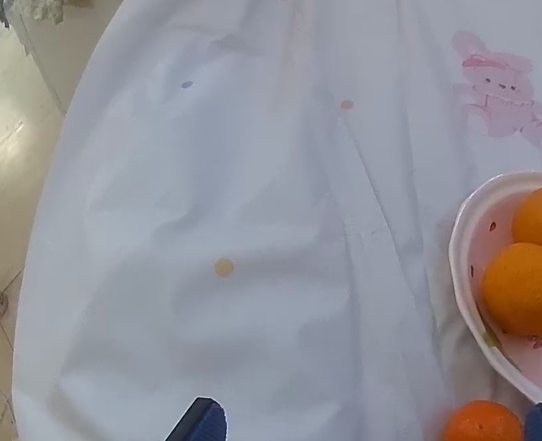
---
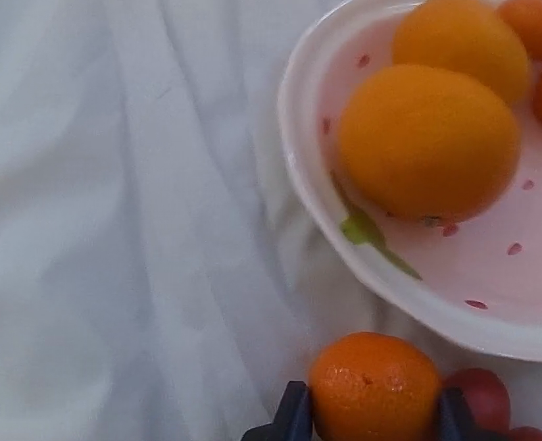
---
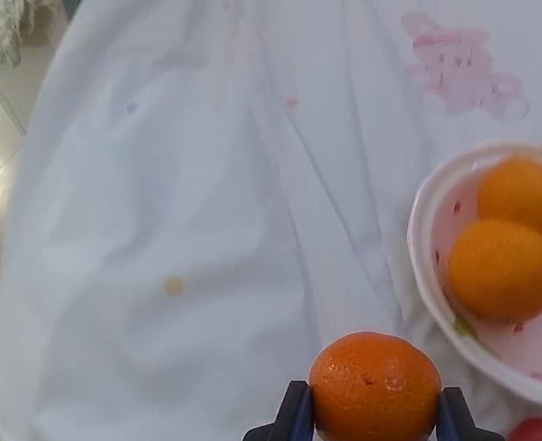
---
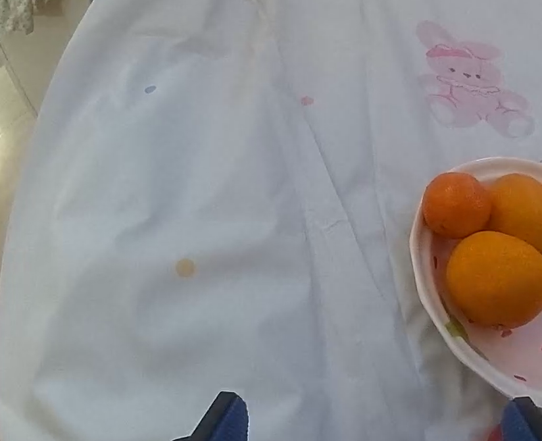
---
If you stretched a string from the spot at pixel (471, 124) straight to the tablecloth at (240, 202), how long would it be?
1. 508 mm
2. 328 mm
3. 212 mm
3. 212 mm
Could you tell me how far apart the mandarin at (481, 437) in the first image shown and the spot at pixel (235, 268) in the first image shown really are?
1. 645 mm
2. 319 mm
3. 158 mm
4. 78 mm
3. 158 mm
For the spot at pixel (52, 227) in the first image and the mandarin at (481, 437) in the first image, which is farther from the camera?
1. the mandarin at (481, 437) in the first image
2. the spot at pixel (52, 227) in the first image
2. the spot at pixel (52, 227) in the first image
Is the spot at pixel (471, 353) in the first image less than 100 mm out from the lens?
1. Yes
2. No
2. No
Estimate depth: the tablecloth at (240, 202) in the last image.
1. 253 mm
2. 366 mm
1. 253 mm
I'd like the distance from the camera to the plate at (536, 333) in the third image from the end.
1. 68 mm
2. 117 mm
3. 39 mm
2. 117 mm
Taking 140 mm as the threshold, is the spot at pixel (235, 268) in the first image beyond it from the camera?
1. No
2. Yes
2. Yes
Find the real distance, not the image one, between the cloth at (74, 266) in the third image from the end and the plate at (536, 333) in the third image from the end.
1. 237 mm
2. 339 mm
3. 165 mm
3. 165 mm
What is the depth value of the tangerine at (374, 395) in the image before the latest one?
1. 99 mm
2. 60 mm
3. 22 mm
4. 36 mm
1. 99 mm
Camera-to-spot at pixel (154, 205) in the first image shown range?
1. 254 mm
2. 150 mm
1. 254 mm
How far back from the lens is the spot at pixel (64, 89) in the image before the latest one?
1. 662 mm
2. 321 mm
2. 321 mm
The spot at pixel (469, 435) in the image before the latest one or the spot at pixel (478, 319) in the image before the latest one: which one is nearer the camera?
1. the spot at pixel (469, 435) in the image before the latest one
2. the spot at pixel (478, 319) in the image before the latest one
1. the spot at pixel (469, 435) in the image before the latest one
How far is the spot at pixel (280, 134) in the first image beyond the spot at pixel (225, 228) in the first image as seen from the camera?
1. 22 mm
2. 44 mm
2. 44 mm
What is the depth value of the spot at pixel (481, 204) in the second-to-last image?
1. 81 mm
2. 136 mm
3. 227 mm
3. 227 mm
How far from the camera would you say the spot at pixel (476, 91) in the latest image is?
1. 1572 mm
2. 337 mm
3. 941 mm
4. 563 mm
2. 337 mm
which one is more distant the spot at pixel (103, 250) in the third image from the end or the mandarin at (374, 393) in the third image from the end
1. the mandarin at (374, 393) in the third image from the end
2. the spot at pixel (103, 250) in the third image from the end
2. the spot at pixel (103, 250) in the third image from the end
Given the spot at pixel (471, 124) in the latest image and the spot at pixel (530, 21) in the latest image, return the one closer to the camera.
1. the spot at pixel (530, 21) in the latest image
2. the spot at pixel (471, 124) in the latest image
2. the spot at pixel (471, 124) in the latest image
